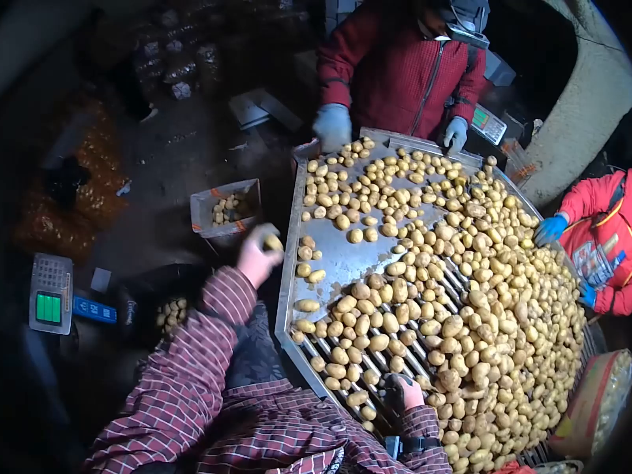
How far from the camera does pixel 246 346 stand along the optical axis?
520 mm

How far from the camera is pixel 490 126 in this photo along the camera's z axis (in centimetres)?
100.6

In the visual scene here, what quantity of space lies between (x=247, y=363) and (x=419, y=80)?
3.011 ft

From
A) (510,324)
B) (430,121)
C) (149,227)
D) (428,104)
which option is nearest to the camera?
(510,324)

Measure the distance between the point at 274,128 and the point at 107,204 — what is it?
1464 mm

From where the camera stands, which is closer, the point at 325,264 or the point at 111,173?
the point at 325,264

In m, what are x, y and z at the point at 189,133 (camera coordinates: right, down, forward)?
(-1.105, -0.914, 1.794)

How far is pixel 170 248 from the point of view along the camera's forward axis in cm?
142.6

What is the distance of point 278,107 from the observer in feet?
5.693

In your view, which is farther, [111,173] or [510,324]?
[111,173]

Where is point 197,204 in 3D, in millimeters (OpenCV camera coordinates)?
(-498, -138, 931)

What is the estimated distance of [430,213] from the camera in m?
0.707

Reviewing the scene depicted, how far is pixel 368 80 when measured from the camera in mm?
691

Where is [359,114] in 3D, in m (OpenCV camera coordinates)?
(0.167, -0.460, 0.822)

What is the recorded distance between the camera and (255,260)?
0.452 m

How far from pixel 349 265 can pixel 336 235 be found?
0.303ft

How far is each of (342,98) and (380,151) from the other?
266mm

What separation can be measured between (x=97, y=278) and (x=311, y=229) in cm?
167.4

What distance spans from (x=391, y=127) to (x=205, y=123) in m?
1.741

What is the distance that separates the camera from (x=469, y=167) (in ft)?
2.661

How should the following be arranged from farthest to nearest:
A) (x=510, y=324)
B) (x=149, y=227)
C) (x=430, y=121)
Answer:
(x=149, y=227)
(x=430, y=121)
(x=510, y=324)

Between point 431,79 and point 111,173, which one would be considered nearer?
point 431,79

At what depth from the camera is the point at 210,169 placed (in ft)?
5.476
